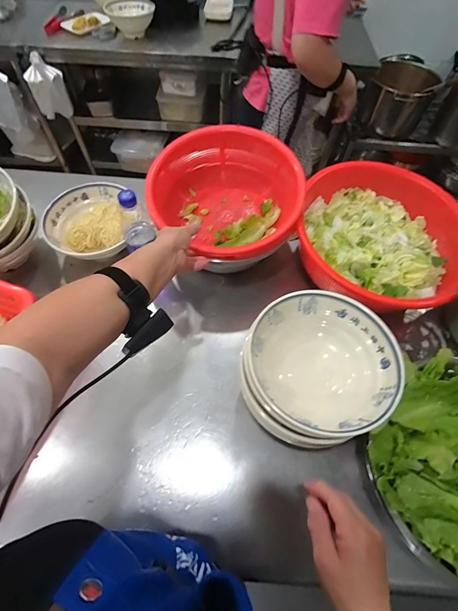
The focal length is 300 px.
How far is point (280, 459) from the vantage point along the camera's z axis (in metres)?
0.50

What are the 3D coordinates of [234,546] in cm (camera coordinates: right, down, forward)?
(0.9, 36.7, 45.3)

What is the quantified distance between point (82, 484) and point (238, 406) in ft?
0.95

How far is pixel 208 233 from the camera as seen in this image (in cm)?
69.9

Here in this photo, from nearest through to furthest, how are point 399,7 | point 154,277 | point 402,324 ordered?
point 154,277
point 402,324
point 399,7

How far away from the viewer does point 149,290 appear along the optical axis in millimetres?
382

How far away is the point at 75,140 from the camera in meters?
1.92

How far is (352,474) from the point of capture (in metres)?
0.50

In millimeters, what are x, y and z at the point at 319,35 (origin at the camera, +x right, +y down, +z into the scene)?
(234, -696, 766)

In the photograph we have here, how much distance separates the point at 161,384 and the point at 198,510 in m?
0.22

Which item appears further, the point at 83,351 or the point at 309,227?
the point at 309,227

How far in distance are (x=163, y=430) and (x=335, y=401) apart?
0.997ft

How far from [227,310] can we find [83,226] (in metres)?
0.39

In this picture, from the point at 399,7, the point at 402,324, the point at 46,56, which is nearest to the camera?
the point at 402,324

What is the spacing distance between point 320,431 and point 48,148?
2.23m

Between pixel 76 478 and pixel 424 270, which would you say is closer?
pixel 76 478

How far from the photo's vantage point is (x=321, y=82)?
0.87 meters

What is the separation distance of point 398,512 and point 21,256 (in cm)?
82.4

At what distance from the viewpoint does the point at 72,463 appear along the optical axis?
504mm

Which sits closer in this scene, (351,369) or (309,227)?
(351,369)

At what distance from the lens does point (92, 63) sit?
5.055ft

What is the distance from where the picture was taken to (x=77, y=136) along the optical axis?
188.7cm

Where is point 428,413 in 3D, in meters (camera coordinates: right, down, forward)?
(0.293, 0.159, 0.436)
